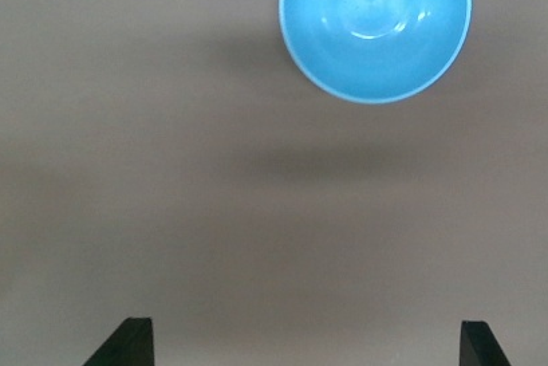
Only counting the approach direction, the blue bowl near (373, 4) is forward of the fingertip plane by 0.251 m.
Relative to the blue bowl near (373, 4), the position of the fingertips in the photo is lower.
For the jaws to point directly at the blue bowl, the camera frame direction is up.
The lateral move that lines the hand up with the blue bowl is 0.034 m to the right.
